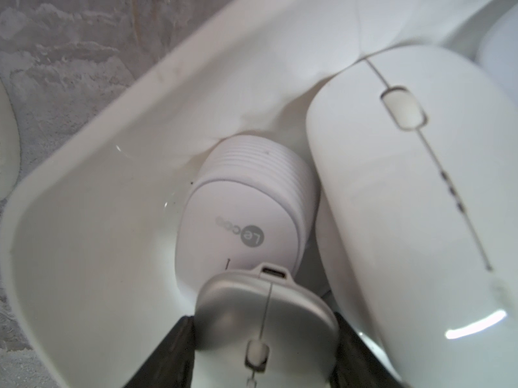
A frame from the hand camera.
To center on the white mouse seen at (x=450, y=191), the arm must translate right.
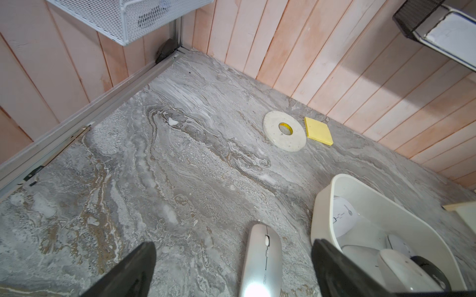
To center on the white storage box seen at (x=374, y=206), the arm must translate right.
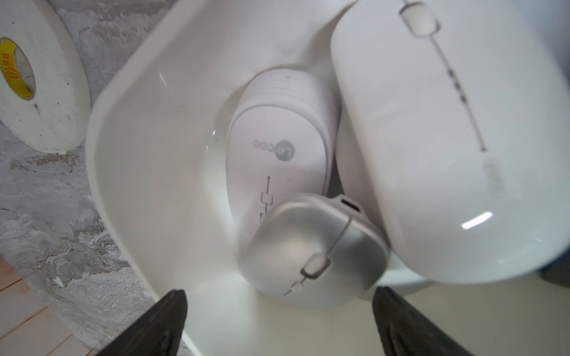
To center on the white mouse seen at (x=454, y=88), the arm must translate right.
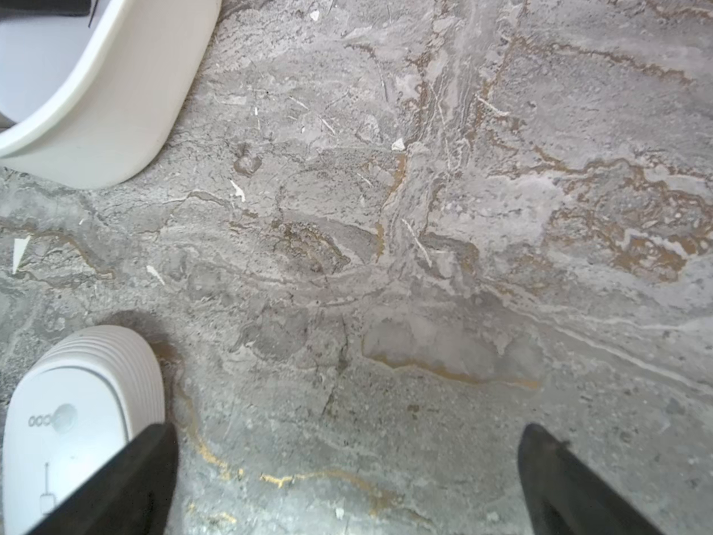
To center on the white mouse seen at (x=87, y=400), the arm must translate left.
